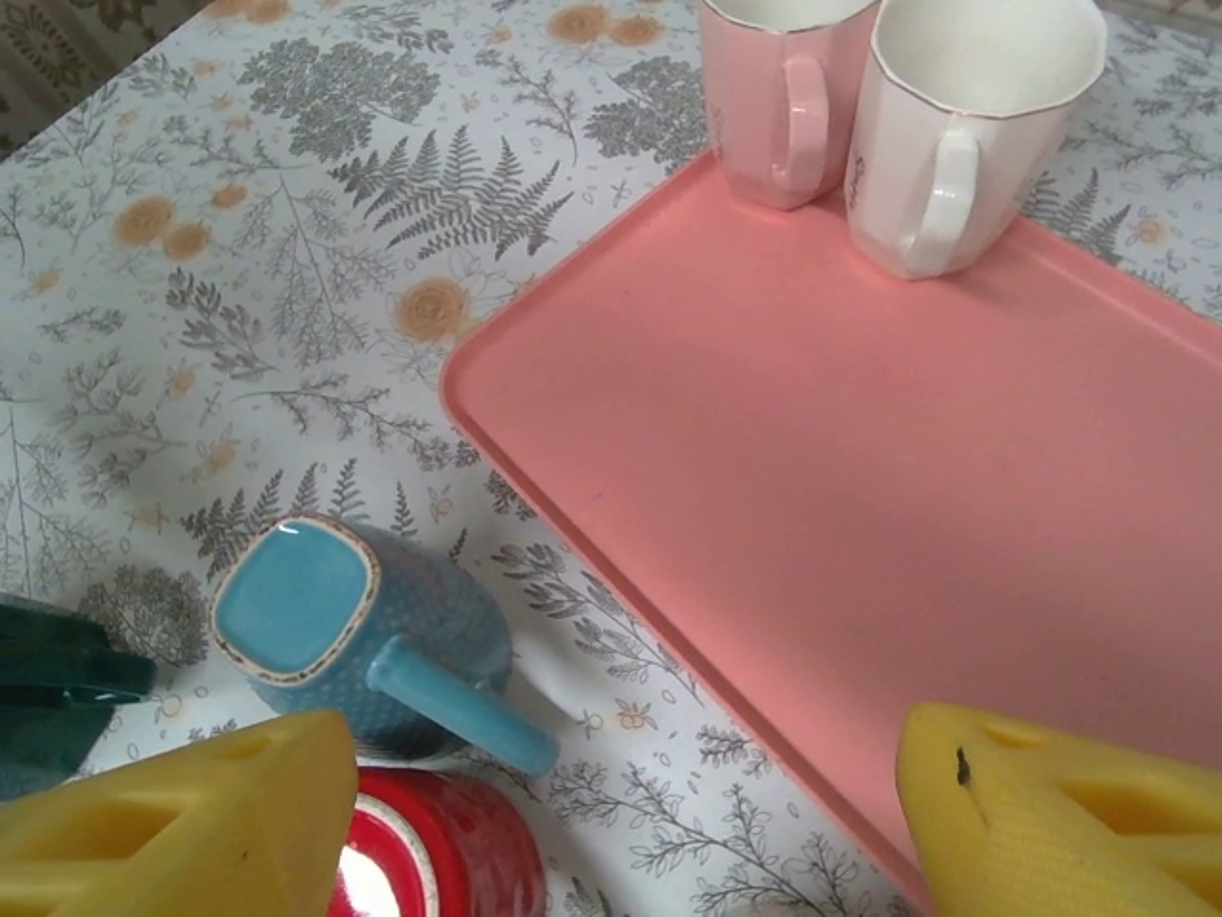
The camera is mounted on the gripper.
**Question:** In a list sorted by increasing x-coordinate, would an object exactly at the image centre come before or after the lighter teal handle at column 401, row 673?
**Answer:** after

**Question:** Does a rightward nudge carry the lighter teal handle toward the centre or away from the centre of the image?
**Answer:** toward the centre

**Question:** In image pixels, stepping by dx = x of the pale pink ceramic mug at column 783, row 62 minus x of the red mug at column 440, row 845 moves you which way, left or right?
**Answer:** right

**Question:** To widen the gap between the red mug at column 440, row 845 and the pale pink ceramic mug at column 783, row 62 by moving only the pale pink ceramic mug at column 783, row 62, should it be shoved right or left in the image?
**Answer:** right

